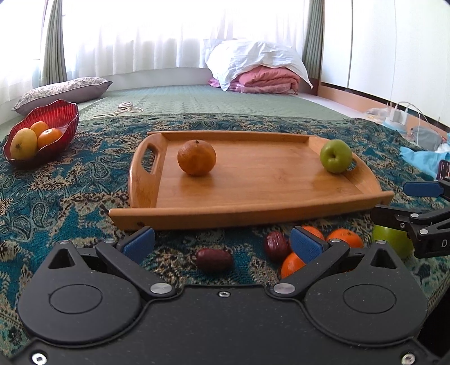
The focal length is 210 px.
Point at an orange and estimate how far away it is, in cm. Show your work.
Location: (196, 158)
Opposite edges: (177, 158), (216, 158)
Size in pixels = 216 - 177 = 39 px
Physical size ≈ 5.2 cm
Distance = focal length * physical size / size in pixels = 210 * 5.2 / 39 = 28.0 cm
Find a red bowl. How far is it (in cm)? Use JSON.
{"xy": [60, 118], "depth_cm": 41.1}
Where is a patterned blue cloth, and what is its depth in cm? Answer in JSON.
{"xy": [70, 194], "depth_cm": 23.3}
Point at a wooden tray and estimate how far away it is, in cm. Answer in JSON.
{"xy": [253, 194], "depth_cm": 26.1}
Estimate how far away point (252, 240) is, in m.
0.199
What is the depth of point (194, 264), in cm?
16.9
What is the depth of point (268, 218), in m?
0.211
